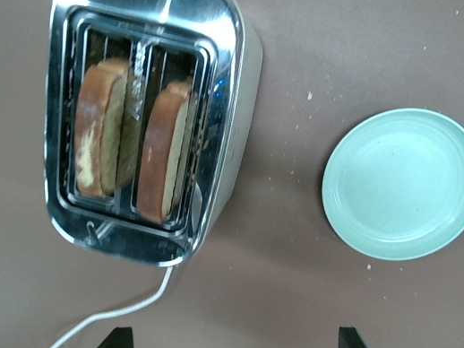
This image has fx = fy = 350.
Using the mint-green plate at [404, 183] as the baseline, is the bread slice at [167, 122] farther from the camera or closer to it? Closer
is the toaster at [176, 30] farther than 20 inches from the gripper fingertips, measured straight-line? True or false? False
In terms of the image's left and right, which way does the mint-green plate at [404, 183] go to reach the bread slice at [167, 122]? Left
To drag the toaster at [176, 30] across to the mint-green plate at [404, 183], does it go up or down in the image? Down
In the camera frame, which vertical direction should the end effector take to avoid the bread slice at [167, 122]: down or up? Down
